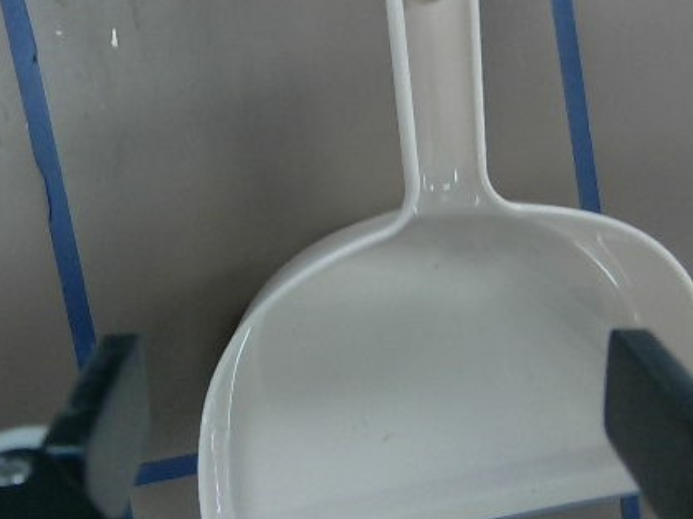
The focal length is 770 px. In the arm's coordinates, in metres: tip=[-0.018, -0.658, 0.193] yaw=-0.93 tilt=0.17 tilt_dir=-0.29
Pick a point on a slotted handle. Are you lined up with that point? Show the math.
Slotted handle: at (444, 81)
Going straight down, the gripper lands at: (294, 194)
Offset right in the picture ≈ 0.052 m
Offset up in the picture ≈ 0.051 m
Picture right, in the arm's axes = (cos(yaw), sin(yaw)) = (cos(-0.93), sin(-0.93)) = (0.598, -0.802)
Picture up, in the arm's axes = (-sin(yaw), cos(yaw)) = (0.802, 0.598)
Move = offset right × picture right + offset up × picture up = 0.052 × (0.598, -0.802) + 0.051 × (0.802, 0.598) = (0.072, -0.011) m
Goal = tip + move = (-0.018, -0.658) + (0.072, -0.011) = (0.054, -0.669) m
Distance to move = √(0.072² + (-0.011)²) = 0.073 m
Lined up (within 0.02 m)? 0.073 ≥ 0.02, so no
